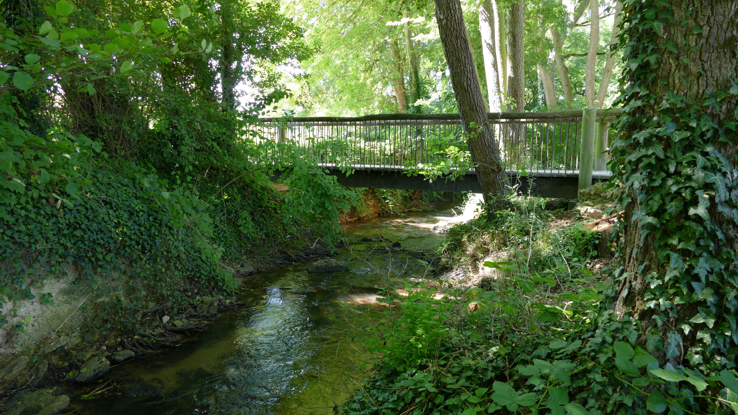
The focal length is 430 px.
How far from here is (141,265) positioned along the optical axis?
18.9ft

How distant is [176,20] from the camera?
25.3 ft

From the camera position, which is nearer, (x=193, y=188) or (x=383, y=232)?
(x=193, y=188)

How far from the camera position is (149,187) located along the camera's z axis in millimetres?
5684

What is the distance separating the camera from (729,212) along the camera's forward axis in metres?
2.12

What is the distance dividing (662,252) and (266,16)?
8.48 m

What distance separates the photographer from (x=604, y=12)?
1914 cm

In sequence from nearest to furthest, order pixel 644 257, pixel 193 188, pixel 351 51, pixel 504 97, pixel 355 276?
1. pixel 644 257
2. pixel 193 188
3. pixel 355 276
4. pixel 504 97
5. pixel 351 51

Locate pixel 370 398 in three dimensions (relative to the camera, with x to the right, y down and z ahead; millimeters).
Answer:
(11, 1400, 3139)

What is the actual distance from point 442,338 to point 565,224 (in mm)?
4426

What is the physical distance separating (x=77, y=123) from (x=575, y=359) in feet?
23.4

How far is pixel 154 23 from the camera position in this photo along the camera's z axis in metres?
2.21

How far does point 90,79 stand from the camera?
299cm

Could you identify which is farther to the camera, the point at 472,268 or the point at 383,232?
the point at 383,232

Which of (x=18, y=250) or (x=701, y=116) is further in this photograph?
(x=18, y=250)

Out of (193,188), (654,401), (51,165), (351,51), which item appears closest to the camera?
(654,401)

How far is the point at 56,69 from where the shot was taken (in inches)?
97.9

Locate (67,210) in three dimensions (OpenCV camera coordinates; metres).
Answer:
(-3.52, 0.04, 4.99)

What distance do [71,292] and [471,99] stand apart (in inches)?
253

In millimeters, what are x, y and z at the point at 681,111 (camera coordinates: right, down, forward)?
(1642, -507, 2248)

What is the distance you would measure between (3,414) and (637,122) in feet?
18.8

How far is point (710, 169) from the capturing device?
84.9 inches

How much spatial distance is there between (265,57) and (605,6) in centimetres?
1706
